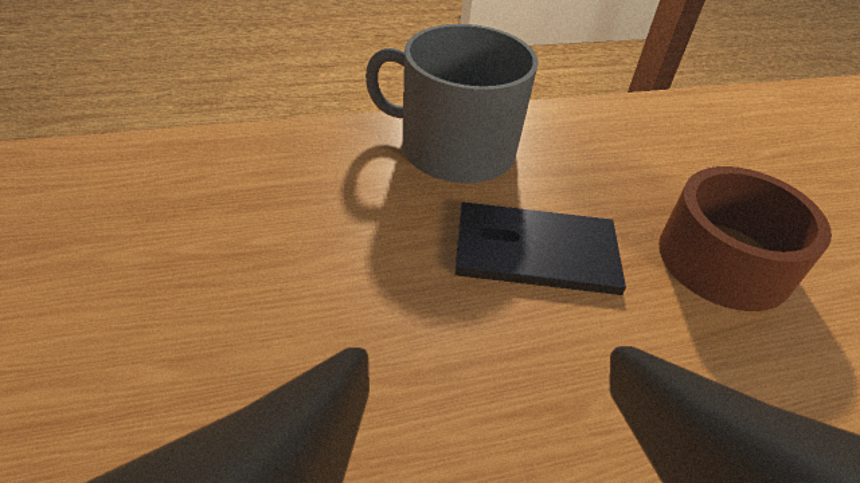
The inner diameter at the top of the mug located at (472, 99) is 0.090 m.
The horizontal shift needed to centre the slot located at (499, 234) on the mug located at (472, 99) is 0.114 m.
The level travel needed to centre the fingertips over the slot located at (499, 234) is 0.207 m.
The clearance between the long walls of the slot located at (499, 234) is 0.011 m.
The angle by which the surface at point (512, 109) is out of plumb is 1 deg.
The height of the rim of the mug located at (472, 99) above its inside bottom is 0.080 m.
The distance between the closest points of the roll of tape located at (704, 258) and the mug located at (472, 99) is 0.124 m.
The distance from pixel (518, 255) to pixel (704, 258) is 0.117 m.
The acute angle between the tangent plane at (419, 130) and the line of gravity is 1 deg.
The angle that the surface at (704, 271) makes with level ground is 90 deg.
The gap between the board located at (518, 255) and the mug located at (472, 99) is 0.031 m.
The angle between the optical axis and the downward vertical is 45 deg.
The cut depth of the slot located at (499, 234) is 0.006 m.
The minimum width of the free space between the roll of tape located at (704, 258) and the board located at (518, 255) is 0.033 m.
